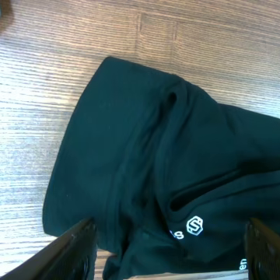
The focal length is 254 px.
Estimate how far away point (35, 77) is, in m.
0.22
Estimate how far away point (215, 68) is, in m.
0.27
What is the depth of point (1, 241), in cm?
22.0
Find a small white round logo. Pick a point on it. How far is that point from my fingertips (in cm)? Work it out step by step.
Where the fingertips would meet: at (170, 230), depth ≈ 9.5 cm
Small white round logo: at (194, 225), depth ≈ 23.8 cm
Ahead = object depth − fingertip depth = 23.8 − 9.5 = 14.3 cm
Right of the fingertips ≈ 2.1 cm
Down from the fingertips ≈ 4.6 cm
Total distance = √(ahead² + right² + down²) = √(14.3² + 2.1² + 4.6²) = 15.2 cm
